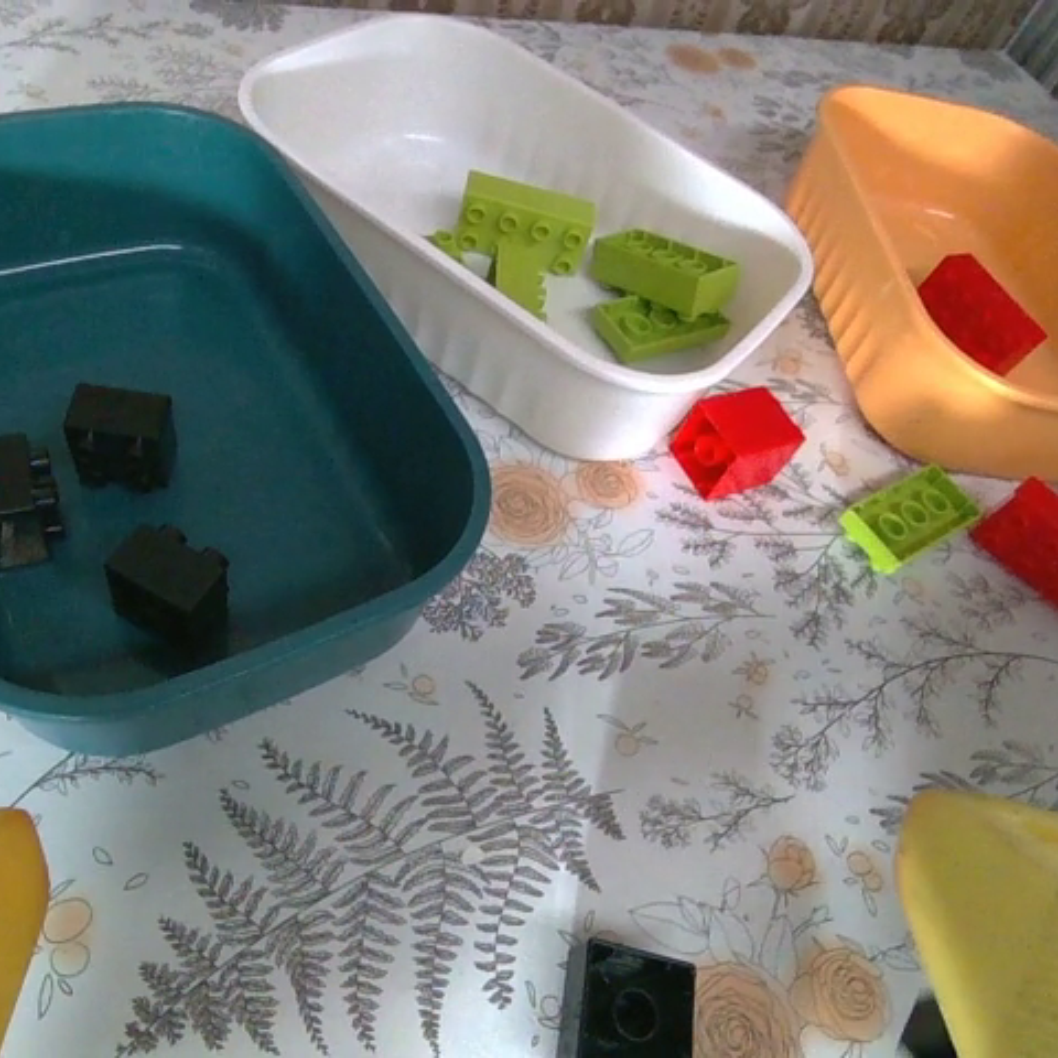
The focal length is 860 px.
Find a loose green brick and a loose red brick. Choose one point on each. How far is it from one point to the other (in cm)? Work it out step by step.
Loose green brick: pixel (911, 516), depth ~ 37.8 cm
Loose red brick: pixel (737, 439), depth ~ 34.9 cm
Difference across the image ~ 9.3 cm
Depth difference = 37.8 - 34.9 = 2.9 cm
Distance = sqrt(difference across the image**2 + depth difference**2) = sqrt(9.3**2 + 2.9**2) = 9.7 cm
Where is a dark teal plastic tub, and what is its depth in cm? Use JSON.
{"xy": [292, 331], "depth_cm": 35.7}
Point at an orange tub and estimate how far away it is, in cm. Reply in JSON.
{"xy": [931, 199], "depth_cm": 53.1}
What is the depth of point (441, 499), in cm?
28.7
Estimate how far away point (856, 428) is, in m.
0.415
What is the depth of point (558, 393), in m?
0.327
